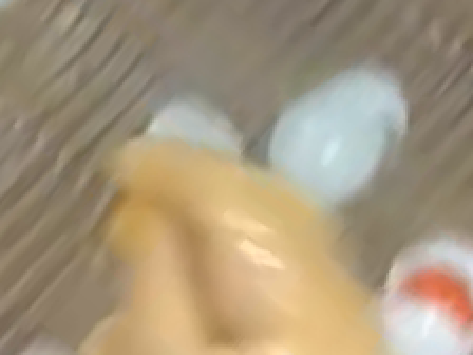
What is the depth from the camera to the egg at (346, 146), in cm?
54.0
